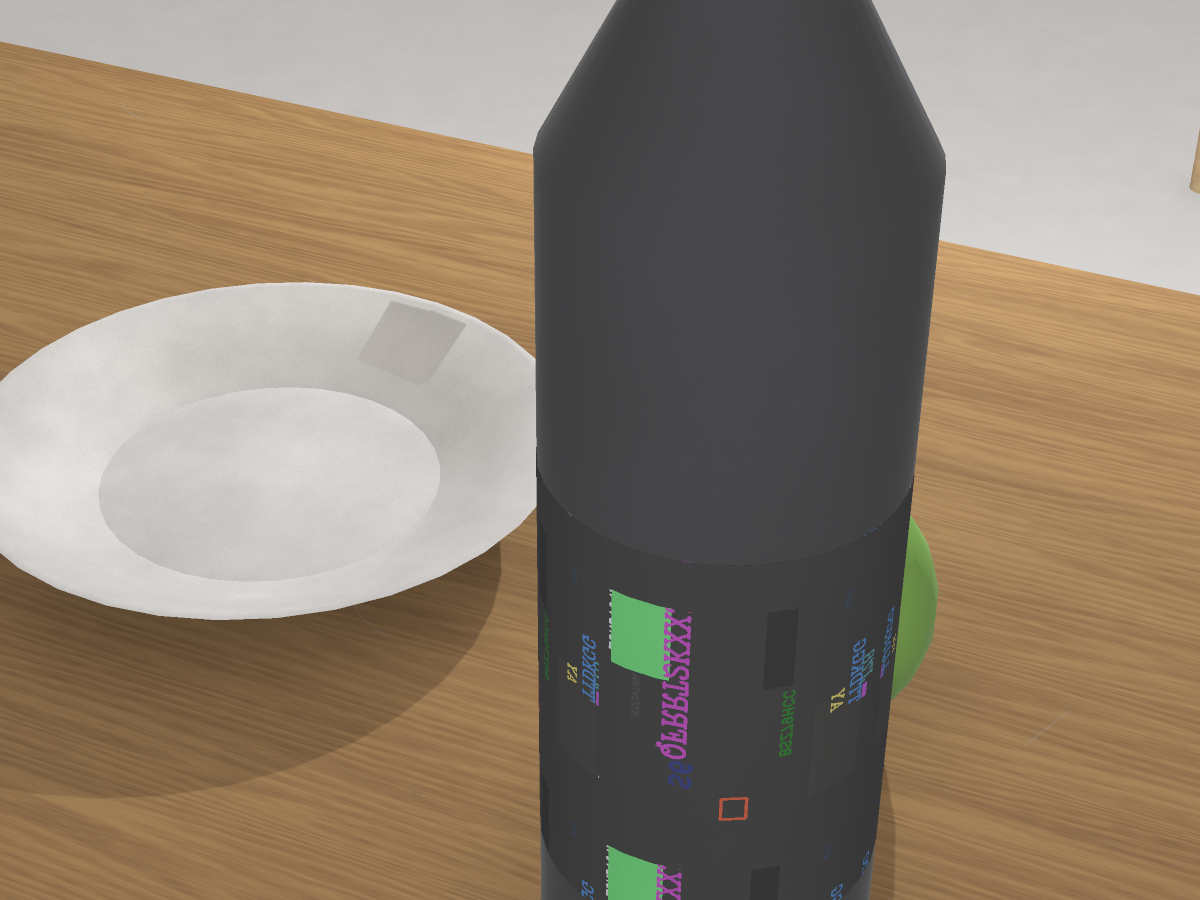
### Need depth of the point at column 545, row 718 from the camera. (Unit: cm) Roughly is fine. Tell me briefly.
55 centimeters or so.

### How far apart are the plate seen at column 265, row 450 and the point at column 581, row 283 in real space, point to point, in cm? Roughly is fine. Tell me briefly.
Somewhere around 35 centimeters.

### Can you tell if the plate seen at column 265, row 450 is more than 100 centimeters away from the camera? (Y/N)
N

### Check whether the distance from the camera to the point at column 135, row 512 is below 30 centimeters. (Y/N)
N

